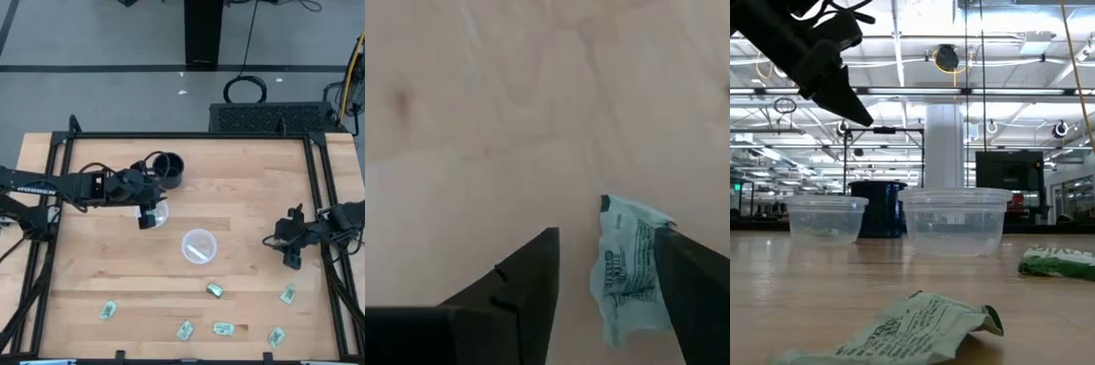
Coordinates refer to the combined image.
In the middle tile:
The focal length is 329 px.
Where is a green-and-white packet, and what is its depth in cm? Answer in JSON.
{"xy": [629, 269], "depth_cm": 11.4}
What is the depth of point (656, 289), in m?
0.114
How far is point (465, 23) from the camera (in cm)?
14.5
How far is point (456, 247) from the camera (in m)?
0.132
